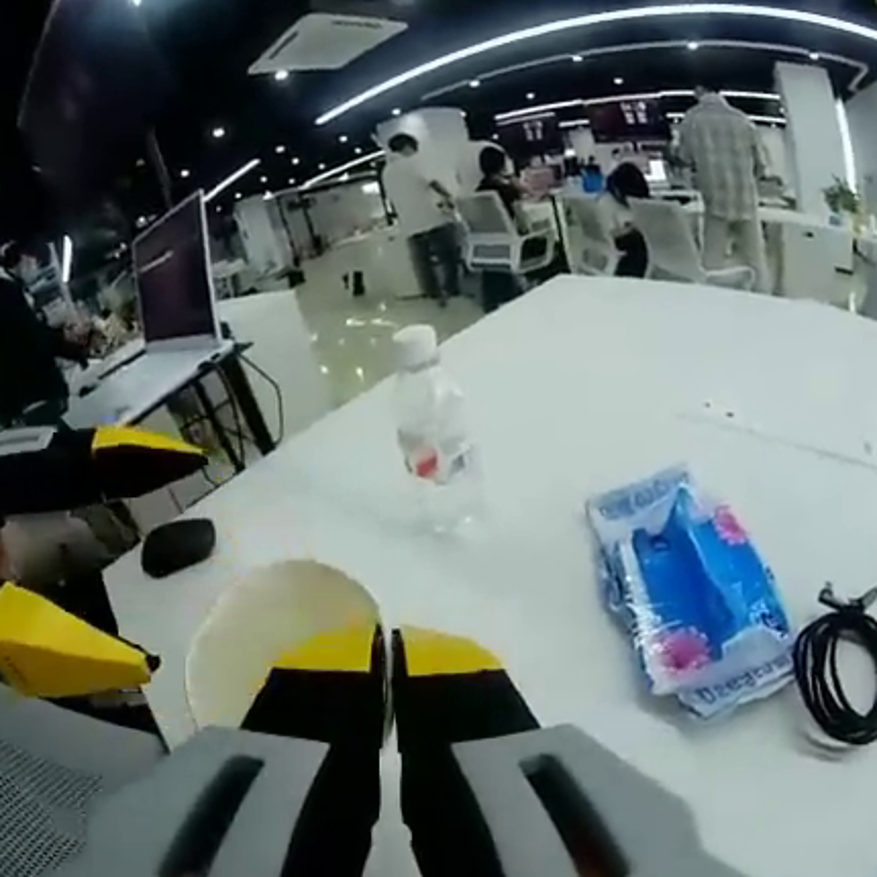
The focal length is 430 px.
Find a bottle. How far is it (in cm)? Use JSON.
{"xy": [435, 443], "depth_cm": 31.7}
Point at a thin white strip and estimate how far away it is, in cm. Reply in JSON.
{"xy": [249, 164], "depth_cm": 496.2}
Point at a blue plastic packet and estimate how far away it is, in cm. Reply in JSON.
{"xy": [690, 586], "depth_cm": 21.3}
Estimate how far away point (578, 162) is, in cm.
258.3
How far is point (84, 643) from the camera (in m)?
0.073
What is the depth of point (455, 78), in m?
4.022
